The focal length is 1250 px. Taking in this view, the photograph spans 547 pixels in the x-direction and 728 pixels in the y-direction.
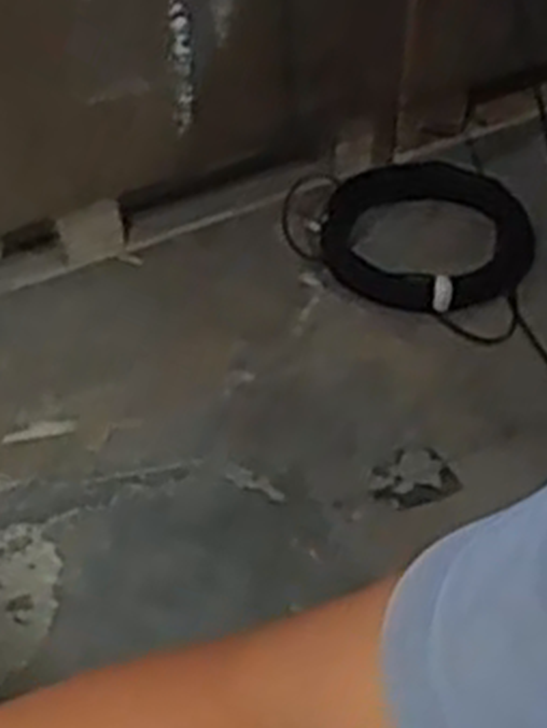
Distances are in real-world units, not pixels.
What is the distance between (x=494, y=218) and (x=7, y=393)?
731 millimetres

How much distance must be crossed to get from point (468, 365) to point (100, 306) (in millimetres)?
521

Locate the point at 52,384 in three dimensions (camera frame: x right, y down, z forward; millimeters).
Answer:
(-294, 28, 1657)

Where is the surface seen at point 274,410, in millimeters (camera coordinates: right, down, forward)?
(1, 60, 1602)

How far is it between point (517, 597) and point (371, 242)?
59.40 inches

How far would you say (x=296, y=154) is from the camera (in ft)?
6.388

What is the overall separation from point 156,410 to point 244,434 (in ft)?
0.398

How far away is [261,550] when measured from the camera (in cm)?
144.7

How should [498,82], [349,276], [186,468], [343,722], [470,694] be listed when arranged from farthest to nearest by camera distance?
[498,82]
[349,276]
[186,468]
[343,722]
[470,694]

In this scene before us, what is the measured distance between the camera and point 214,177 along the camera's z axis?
1.900m

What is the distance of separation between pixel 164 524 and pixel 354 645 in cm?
112.8

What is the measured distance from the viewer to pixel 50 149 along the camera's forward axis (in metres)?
1.733

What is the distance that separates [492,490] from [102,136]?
728mm

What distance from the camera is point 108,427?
1.607 m

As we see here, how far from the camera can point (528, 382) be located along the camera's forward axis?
1.619 m

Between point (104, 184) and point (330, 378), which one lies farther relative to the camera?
point (104, 184)

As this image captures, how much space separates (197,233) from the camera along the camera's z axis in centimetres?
191.3

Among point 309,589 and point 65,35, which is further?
point 65,35

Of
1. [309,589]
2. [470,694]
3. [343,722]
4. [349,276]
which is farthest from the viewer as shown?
[349,276]

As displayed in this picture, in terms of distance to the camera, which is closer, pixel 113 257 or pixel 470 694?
pixel 470 694

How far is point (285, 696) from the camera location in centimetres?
36.5

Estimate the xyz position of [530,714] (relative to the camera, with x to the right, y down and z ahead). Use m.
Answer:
(0.064, 0.087, 0.306)

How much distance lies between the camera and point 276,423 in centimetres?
158.6
